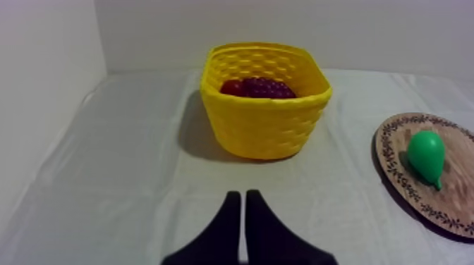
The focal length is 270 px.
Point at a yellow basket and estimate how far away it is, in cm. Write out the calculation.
Position in the image: (262, 126)
Edges: (203, 101), (327, 101)
Span in the image = 327 − 203 = 124 px
Physical span ≈ 17.5 cm
Distance = focal length × physical span / span in the image = 270 × 17.5 / 124 = 38.1 cm
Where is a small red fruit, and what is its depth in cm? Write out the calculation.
Position in the image: (229, 87)
Edges: (222, 85), (244, 89)
Span in the image = √((244 − 222)² + (89 − 85)²) = 22 px
Physical span ≈ 4.3 cm
Distance = focal length × physical span / span in the image = 270 × 4.3 / 22 = 52.8 cm
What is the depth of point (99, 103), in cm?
59.5
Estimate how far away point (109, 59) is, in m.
0.685
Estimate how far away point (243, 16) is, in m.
0.626
